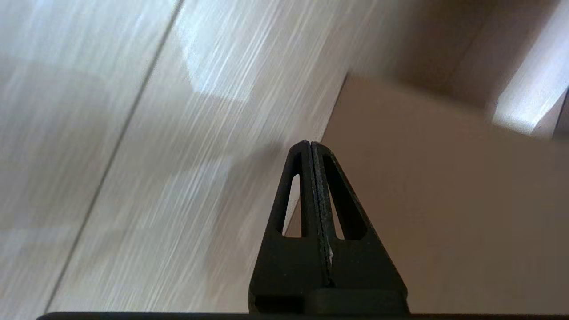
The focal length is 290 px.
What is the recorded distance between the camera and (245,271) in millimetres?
175

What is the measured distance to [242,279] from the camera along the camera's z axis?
17.6 centimetres

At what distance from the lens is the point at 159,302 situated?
14.4 cm
